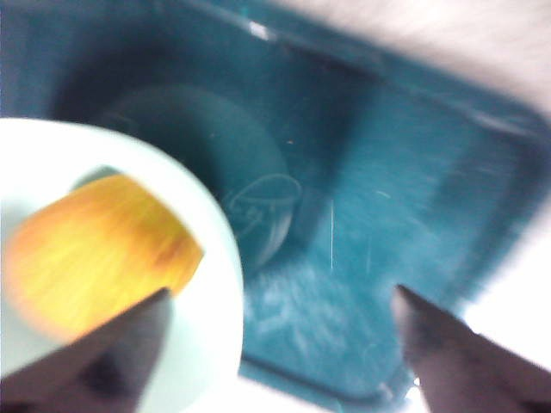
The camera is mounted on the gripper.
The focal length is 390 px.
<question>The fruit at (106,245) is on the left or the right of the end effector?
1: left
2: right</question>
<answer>1</answer>
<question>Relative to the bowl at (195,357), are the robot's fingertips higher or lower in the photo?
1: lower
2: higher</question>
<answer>2</answer>
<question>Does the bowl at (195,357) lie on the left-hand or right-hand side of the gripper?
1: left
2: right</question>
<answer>1</answer>
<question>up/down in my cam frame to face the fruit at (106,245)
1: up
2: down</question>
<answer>1</answer>
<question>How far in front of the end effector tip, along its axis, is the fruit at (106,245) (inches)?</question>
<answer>0.4 inches.</answer>
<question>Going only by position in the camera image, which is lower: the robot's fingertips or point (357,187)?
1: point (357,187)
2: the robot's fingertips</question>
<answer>2</answer>
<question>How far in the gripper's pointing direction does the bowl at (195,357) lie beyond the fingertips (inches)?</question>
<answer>0.6 inches.</answer>
